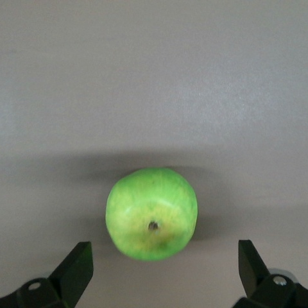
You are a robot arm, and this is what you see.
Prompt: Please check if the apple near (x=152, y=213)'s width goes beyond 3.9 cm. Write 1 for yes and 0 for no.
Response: 1

